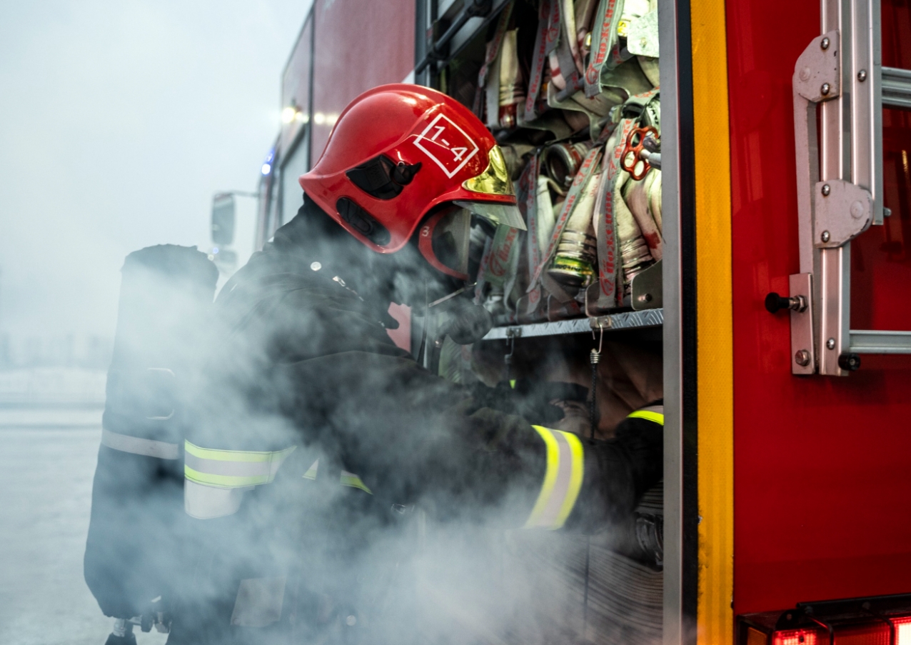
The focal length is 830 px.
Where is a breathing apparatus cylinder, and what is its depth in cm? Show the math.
Position in the image: (147, 428)
Opposite edges: (122, 617), (171, 245)
Span in pixels = √((171 - 122)² + (617 - 245)²) = 375 px
Real span ≈ 55.1 cm
Depth = focal length · real span / span in pixels = 830 · 55.1 / 375 = 122.0 cm
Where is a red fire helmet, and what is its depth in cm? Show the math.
Position in the image: (411, 173)
Opposite edges: (325, 149), (515, 201)
Span in pixels = √((515 - 325)² + (201 - 149)²) = 197 px
Real span ≈ 32.0 cm
Depth = focal length · real span / span in pixels = 830 · 32.0 / 197 = 134.8 cm
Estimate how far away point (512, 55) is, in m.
1.751
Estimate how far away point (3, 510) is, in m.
1.109
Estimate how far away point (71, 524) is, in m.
1.368
